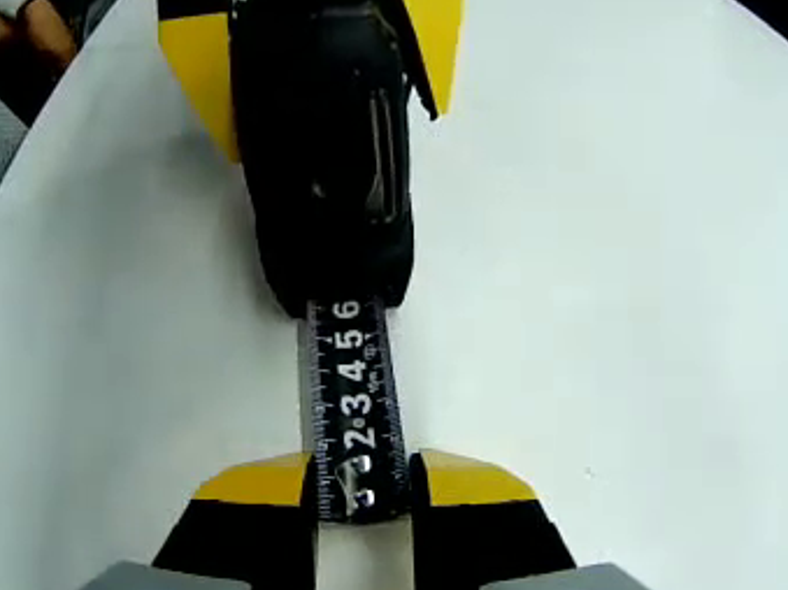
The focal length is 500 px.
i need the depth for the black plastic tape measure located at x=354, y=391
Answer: 12.7 cm
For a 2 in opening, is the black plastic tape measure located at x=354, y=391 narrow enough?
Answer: yes
